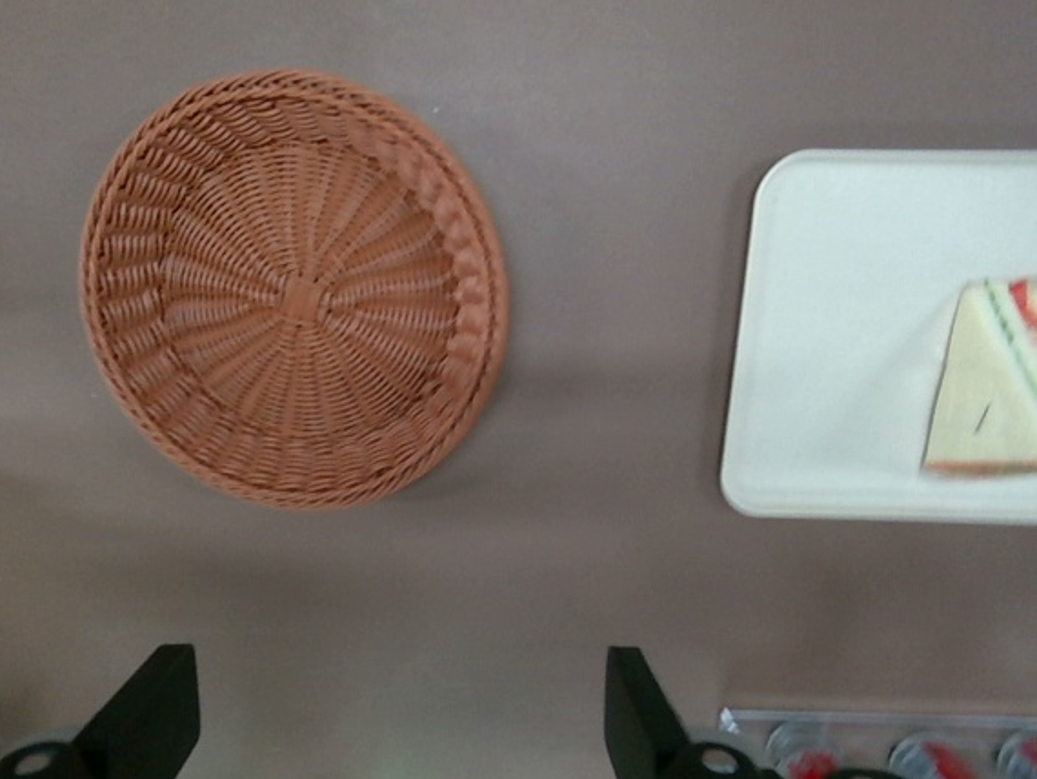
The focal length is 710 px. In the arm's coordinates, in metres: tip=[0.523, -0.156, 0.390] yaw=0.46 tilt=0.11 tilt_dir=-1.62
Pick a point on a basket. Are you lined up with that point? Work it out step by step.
Basket: at (295, 284)
Spot straight below the gripper: (466, 379)
Gap right in the image ~ -0.122 m
Gap up in the image ~ 0.064 m
Image right, in the arm's axes = (cos(yaw), sin(yaw)) = (cos(0.46), sin(0.46)) = (0.896, 0.444)
Image up, in the arm's axes = (-sin(yaw), cos(yaw)) = (-0.444, 0.896)
Move = gap right * image right + gap up * image up = -0.122 * (0.896, 0.444) + 0.064 * (-0.444, 0.896) = (-0.138, 0.003) m
Target = tip + move = (0.523, -0.156) + (-0.138, 0.003) = (0.385, -0.153) m
Length of the move = sqrt((-0.138)**2 + 0.003**2) = 0.138 m
Lined up (within 0.02 m)? 0.138 >= 0.02, so no
